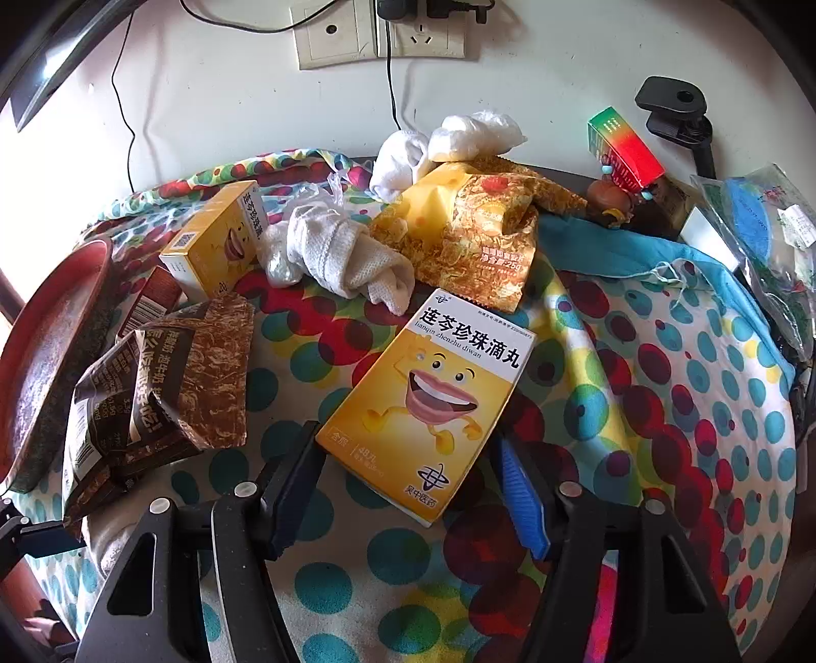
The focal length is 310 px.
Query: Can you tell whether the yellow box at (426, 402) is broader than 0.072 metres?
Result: no
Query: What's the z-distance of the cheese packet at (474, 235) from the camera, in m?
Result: 0.163 metres
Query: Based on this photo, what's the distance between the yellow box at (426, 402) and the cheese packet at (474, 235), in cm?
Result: 10.1 centimetres
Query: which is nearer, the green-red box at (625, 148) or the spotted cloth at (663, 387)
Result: the spotted cloth
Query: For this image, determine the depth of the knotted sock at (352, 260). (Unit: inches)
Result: 5.9 inches
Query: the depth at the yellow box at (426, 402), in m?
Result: 0.111 metres
